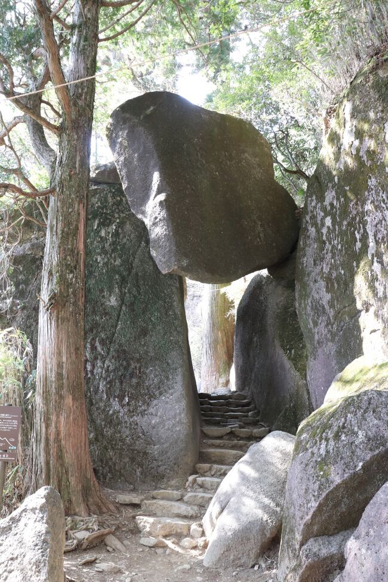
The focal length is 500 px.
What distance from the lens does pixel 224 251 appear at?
247 inches

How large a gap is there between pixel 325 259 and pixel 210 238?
1406 mm

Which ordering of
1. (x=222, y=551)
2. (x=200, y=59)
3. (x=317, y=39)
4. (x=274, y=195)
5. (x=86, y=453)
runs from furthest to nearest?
(x=200, y=59) → (x=274, y=195) → (x=317, y=39) → (x=86, y=453) → (x=222, y=551)

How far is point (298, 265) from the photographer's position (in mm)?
6453

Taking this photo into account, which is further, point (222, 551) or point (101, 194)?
point (101, 194)

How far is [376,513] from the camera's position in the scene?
238 centimetres

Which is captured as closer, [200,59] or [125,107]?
[125,107]

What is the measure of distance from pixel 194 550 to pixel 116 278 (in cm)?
355

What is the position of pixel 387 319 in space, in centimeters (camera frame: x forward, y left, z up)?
(478, -185, -27)

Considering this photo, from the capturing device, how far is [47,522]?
310cm

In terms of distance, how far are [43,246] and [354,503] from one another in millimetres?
5901

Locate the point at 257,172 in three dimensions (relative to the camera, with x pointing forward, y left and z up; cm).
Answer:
(716, -91, 170)

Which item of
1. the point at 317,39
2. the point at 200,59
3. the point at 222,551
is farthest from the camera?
the point at 200,59

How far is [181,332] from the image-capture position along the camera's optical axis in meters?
6.54

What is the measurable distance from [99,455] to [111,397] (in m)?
0.71

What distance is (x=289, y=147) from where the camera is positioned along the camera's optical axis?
9359 millimetres

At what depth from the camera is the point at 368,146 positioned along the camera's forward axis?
5.27m

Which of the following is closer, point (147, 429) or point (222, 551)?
point (222, 551)

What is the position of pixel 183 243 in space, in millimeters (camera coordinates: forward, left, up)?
(5859, 122, 552)

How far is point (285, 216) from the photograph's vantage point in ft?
23.5

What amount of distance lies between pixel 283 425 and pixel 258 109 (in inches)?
246

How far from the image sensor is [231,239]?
6434 millimetres

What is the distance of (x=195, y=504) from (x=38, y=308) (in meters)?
3.47
